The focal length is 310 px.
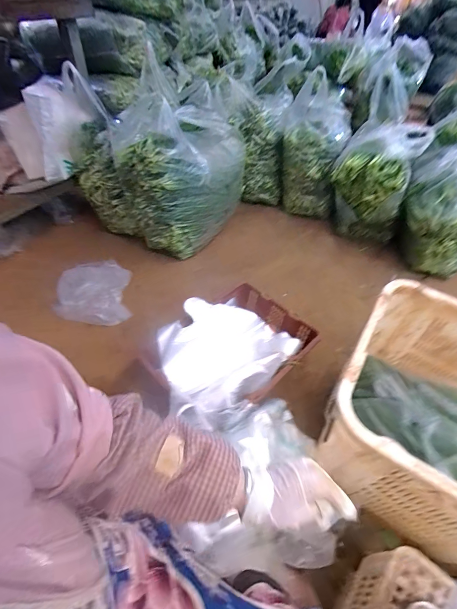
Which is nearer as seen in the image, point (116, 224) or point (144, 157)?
point (144, 157)

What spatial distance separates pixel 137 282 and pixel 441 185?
1.217 m

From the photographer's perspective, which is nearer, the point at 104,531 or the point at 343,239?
the point at 104,531

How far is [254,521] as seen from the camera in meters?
0.350

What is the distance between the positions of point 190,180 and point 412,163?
0.958 meters

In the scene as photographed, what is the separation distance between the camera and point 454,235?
1159mm

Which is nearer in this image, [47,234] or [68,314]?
[68,314]

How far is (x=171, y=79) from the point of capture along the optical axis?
168.3 centimetres

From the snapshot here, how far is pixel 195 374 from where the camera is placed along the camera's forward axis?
862mm

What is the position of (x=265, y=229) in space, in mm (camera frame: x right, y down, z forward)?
(170, -347, 1432)

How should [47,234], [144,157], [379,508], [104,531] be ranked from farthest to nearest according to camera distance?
[47,234]
[144,157]
[379,508]
[104,531]

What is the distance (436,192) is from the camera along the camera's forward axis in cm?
116.7

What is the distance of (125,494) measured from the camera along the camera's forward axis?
33.1cm

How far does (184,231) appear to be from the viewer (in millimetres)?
1226

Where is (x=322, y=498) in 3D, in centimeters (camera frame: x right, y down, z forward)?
(11.4, 23.7, 37.4)

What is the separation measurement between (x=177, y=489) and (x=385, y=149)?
1.419 m

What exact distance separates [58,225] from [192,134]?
0.769 meters

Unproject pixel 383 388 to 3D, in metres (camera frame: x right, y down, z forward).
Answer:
(0.407, 0.221, 0.813)

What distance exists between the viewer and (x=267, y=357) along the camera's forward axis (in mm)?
897

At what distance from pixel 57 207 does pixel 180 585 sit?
1.555 m

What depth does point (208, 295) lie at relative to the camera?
4.236 ft

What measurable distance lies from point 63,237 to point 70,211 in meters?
0.133

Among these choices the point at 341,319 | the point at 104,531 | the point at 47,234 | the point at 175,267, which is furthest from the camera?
the point at 47,234
